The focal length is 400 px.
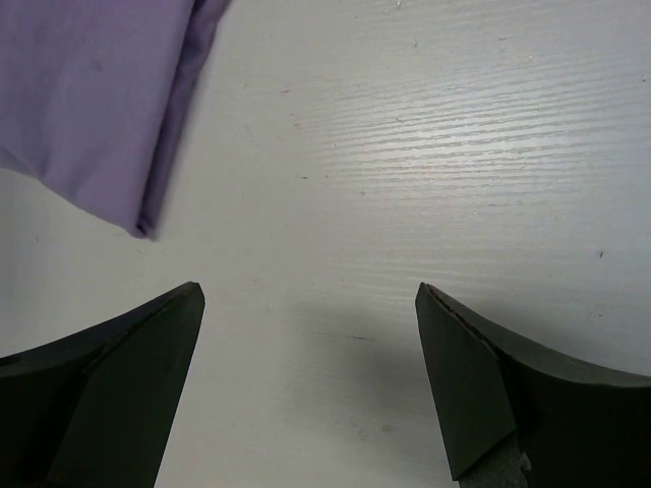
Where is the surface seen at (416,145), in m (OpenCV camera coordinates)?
(0.046, -0.053, 0.203)

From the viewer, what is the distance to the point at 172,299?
12.2 centimetres

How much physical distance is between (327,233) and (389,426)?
0.369 feet

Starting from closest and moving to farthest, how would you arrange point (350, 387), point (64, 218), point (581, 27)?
point (581, 27) < point (350, 387) < point (64, 218)

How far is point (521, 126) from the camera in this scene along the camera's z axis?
0.18 m

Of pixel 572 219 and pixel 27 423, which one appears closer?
pixel 27 423

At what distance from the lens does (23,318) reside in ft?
1.18

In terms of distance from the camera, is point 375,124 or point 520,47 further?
point 375,124

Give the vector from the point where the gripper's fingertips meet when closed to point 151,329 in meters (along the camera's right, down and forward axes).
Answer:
(-0.040, 0.005, -0.044)

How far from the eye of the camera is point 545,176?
180 mm

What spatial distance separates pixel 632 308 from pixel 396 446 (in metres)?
0.13

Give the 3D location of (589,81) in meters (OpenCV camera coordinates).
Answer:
(0.114, -0.073, 0.171)

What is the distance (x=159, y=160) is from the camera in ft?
0.90

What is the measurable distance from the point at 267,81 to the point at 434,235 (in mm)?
135

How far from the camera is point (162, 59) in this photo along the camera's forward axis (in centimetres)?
25.1

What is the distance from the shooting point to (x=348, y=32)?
0.704 ft

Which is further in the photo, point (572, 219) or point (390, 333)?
point (390, 333)

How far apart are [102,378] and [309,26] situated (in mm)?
212

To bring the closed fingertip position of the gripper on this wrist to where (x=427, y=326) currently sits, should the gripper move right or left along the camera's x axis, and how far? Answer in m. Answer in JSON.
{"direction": "right", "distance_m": 0.041}

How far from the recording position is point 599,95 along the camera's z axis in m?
0.17

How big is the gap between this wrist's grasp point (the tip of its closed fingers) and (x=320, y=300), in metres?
0.08

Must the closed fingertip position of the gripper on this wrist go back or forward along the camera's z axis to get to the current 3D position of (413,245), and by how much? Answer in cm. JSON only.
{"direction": "forward", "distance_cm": 5.8}

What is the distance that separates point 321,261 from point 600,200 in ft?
0.45

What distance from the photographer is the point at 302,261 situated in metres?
0.23

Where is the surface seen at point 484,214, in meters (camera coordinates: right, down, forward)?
(0.077, -0.017, 0.192)

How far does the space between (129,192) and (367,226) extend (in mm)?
170

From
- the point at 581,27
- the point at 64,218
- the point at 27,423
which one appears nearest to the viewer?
the point at 27,423
